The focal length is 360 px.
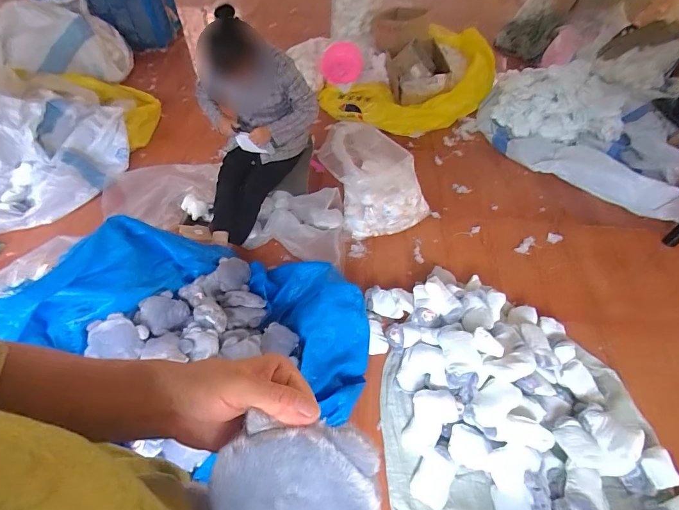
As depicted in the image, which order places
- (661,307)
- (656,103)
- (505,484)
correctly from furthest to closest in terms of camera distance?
(656,103), (661,307), (505,484)

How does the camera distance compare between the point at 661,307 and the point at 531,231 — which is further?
the point at 531,231

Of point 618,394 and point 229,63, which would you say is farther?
point 229,63

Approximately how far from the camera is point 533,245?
1.752 m

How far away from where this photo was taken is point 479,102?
7.653 feet

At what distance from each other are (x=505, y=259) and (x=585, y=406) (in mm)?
698

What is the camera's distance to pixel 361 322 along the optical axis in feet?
4.562

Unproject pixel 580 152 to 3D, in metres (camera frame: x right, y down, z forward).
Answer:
(1.317, -0.558, 1.967)

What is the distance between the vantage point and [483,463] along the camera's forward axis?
3.800 feet

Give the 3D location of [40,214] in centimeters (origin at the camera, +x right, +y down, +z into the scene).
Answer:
(-174.0, -23.7, 210.2)

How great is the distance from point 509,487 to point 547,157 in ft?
5.607

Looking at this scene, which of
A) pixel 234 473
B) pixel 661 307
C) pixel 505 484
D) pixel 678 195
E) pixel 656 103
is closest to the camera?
pixel 234 473

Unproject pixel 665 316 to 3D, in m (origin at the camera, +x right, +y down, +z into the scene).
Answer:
(1.305, 0.245, 1.442)

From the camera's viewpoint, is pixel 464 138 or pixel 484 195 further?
pixel 464 138

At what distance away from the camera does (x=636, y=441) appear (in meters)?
1.044

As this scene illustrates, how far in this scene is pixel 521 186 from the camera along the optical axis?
2.006 m

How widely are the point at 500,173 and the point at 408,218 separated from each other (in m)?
0.749

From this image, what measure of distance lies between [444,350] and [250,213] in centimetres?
121.4

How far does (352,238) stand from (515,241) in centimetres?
80.5

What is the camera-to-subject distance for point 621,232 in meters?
1.745

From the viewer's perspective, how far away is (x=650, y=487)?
1.093 m

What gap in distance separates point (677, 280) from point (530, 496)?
1180 mm

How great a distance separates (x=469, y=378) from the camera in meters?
1.188
